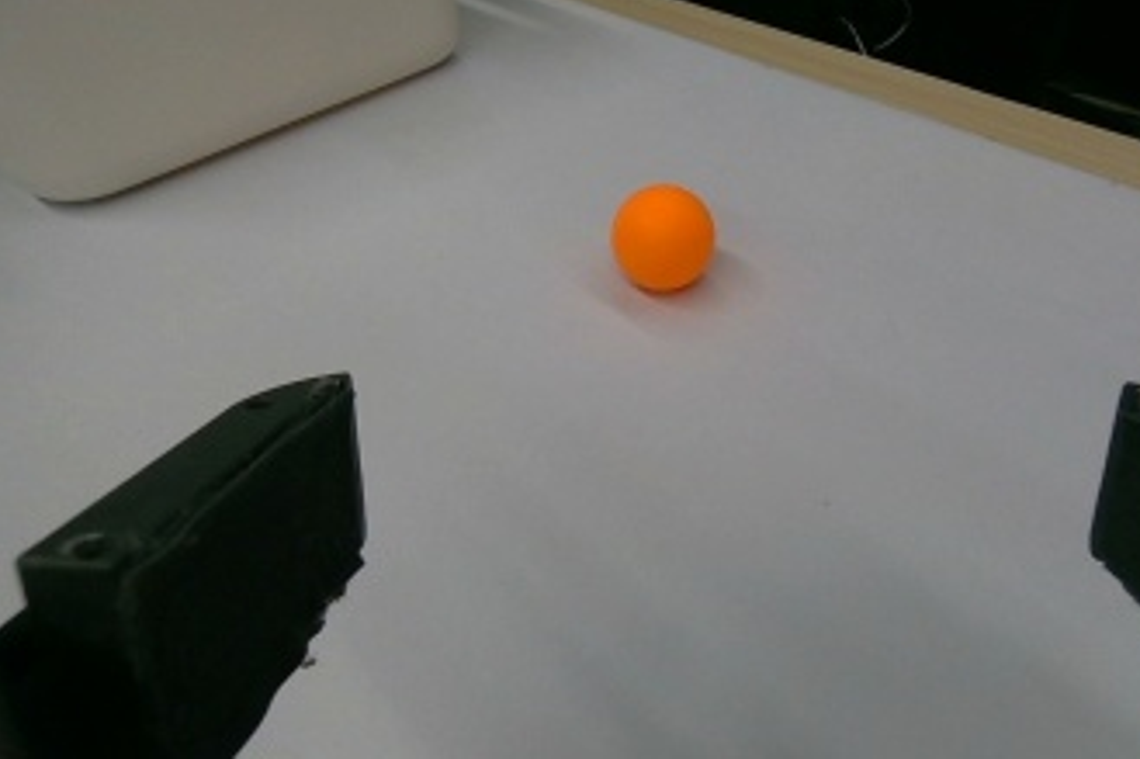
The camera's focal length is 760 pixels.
distance from camera to the orange ball at pixel (663, 230) ... 27.4 cm
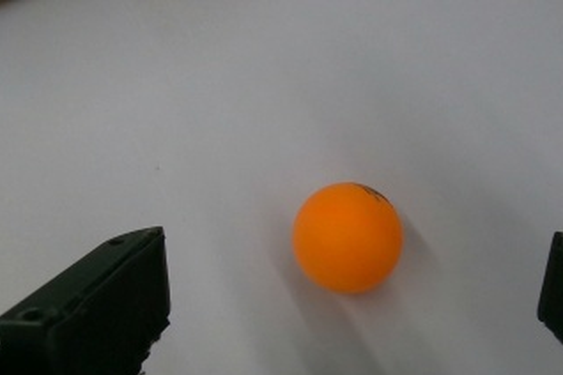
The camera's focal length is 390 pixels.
distance from camera to the orange ball at pixel (347, 237) ... 12.5 cm
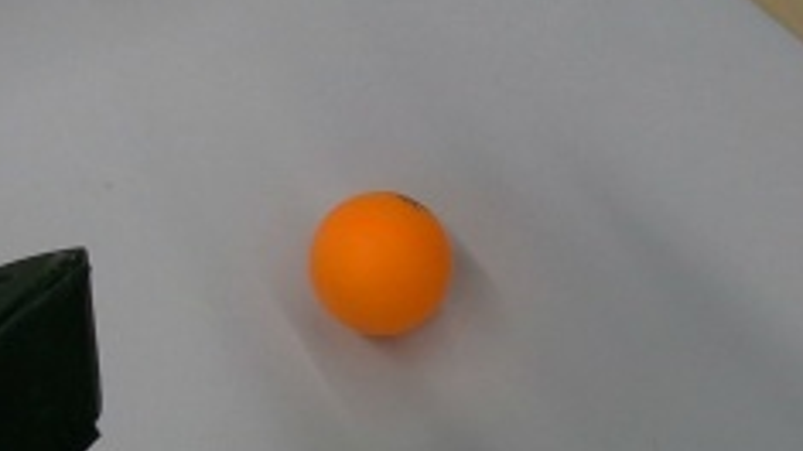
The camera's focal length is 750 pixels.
distance from camera to the orange ball at pixel (380, 244) ... 19.2 cm
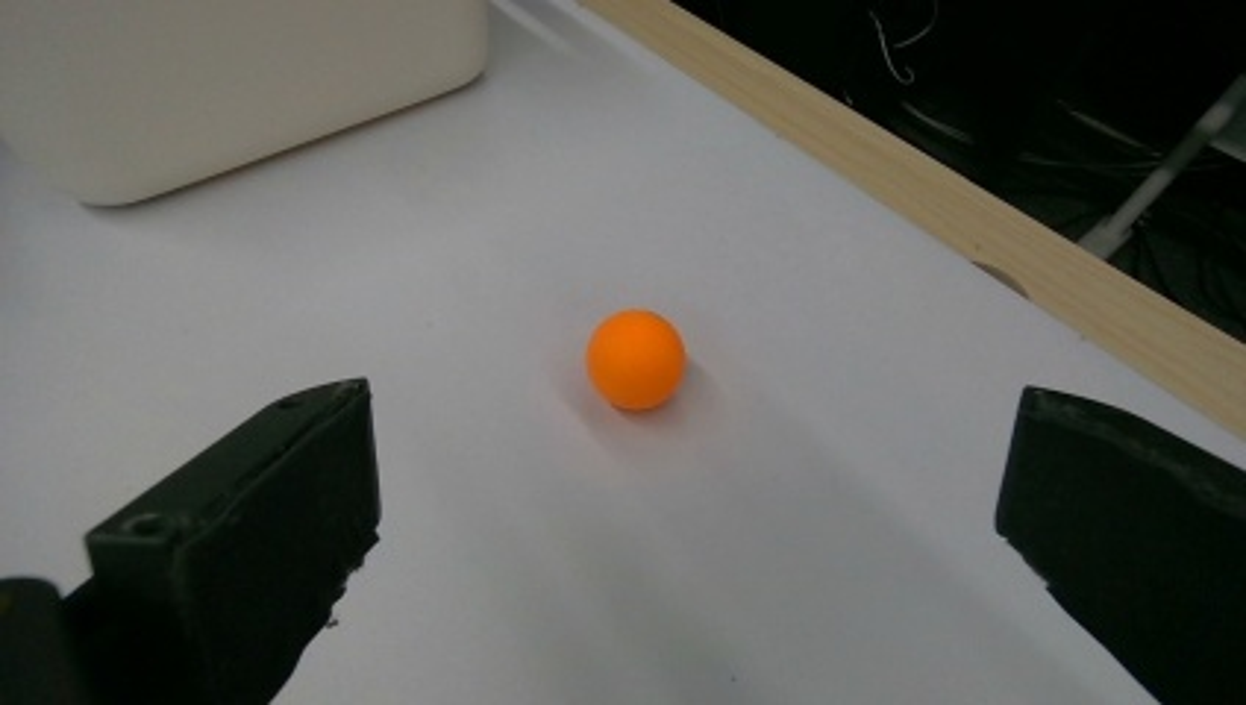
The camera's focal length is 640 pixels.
distance from camera to the small orange ball at pixel (633, 359) ... 24.1 cm
